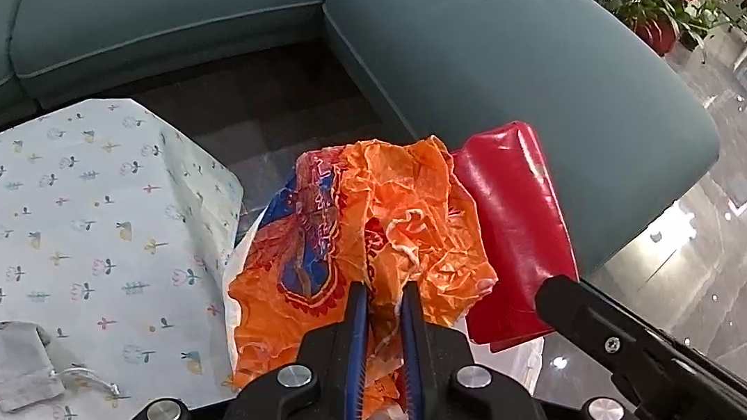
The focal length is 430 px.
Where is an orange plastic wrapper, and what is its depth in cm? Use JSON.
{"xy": [379, 215], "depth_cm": 13.3}
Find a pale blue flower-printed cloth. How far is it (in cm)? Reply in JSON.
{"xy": [89, 224], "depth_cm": 32.4}
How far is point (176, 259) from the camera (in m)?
0.328
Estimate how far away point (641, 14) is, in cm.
138.8
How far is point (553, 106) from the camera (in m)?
0.631
